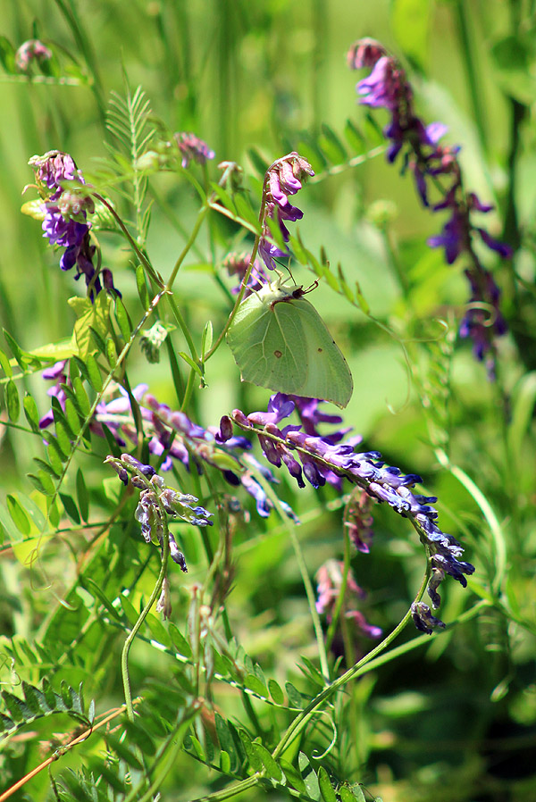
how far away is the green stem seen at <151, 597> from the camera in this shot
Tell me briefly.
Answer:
23 cm.
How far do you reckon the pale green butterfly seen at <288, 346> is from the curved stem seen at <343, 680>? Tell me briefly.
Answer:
About 9 cm apart.
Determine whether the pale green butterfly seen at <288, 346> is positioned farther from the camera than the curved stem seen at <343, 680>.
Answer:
yep
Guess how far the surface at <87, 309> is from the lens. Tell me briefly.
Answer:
Around 26 cm.
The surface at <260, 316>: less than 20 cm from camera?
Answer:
nope
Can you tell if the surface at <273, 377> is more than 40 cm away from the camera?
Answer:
nope
